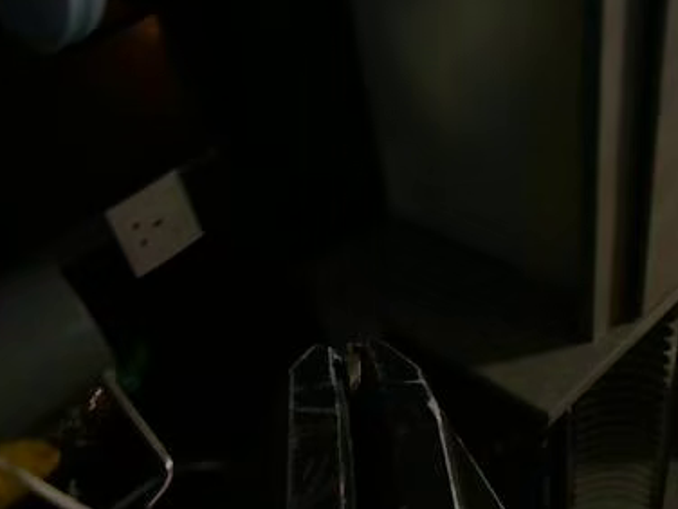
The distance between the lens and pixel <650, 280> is 0.605 metres.
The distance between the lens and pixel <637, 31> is 0.486 metres.
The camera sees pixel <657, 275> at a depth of 0.609 metres.
